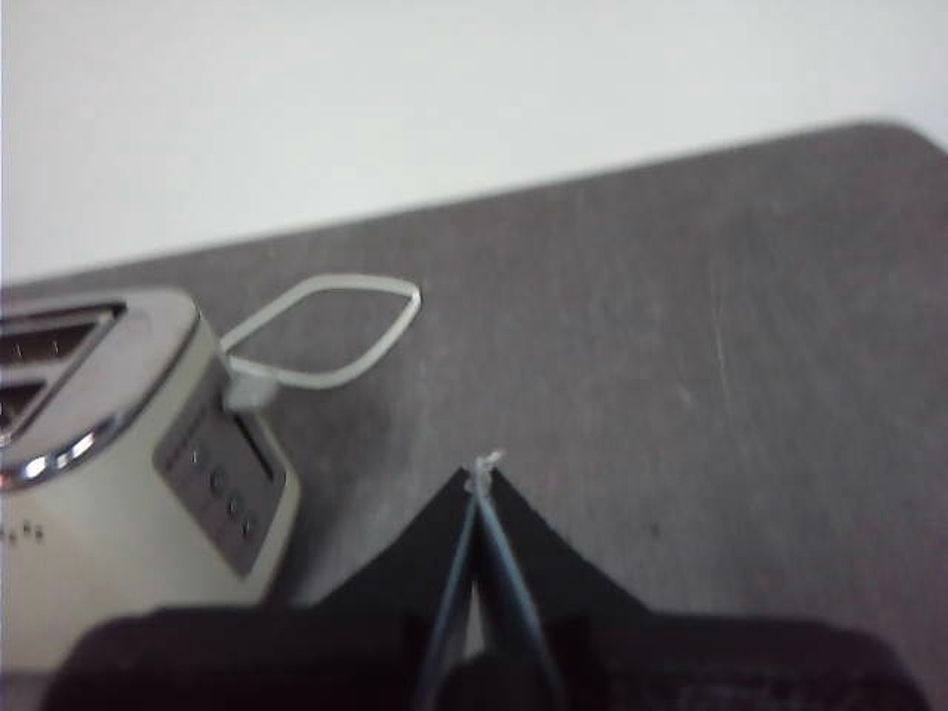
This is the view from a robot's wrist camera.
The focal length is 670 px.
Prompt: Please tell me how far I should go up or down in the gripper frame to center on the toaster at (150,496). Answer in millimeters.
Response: Move 104 millimeters down.

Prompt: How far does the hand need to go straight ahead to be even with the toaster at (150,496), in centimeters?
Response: Roughly 15 centimeters ahead of the tips.

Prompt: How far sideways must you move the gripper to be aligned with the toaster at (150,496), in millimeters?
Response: Something like 156 millimeters to the left.

